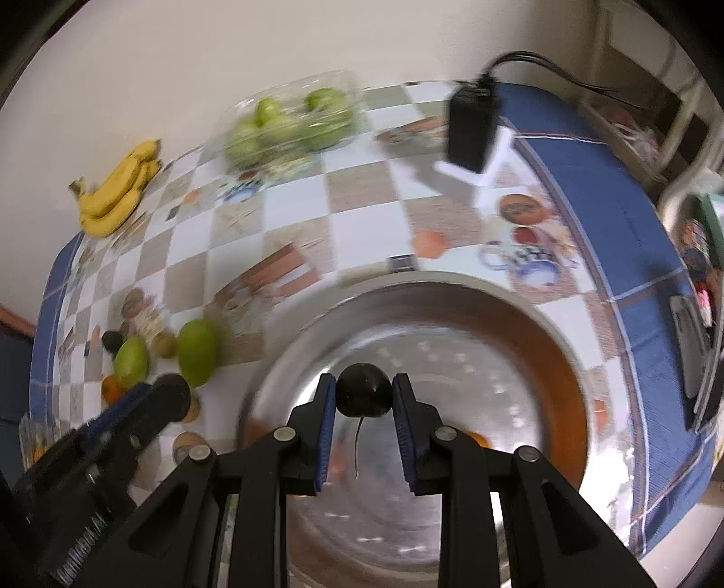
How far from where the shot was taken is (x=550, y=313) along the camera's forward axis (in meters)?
0.178

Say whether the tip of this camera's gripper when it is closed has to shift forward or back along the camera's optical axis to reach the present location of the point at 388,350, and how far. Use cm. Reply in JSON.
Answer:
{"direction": "forward", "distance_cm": 5.9}

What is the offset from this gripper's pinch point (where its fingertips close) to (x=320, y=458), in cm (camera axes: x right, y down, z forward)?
(-1.3, 0.6, -5.8)

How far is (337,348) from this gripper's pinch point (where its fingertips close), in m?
0.061

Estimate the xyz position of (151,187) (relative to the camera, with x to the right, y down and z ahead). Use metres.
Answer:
(-0.363, -0.215, 0.343)

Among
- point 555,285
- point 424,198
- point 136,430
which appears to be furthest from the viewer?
point 424,198

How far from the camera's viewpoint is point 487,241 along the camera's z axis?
207 millimetres

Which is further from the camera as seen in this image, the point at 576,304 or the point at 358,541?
the point at 576,304

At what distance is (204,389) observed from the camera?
0.202m

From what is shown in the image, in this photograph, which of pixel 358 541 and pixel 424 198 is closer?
pixel 358 541

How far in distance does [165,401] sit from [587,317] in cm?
28.7

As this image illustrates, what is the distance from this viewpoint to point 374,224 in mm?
229

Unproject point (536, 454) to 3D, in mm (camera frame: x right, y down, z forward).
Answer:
(52, 43, 62)

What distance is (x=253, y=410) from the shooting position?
160mm

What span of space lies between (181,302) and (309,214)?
15.5 centimetres

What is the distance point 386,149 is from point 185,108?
1.109 feet

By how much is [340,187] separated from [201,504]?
0.263 meters

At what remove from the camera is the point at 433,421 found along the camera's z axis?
8.6 centimetres

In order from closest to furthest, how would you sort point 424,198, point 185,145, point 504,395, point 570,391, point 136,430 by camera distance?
1. point 136,430
2. point 570,391
3. point 504,395
4. point 424,198
5. point 185,145

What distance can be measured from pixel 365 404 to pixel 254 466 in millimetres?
59

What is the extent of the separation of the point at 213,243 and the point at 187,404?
0.627 feet

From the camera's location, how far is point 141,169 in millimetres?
311

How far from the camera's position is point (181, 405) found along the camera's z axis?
113 mm

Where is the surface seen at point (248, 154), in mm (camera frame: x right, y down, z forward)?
(-127, -178, 259)

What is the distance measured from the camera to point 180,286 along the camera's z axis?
243 mm

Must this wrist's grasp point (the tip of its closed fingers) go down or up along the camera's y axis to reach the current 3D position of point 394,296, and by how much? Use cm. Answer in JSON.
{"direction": "up", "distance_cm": 4.6}

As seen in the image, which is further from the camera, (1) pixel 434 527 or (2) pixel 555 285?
(2) pixel 555 285
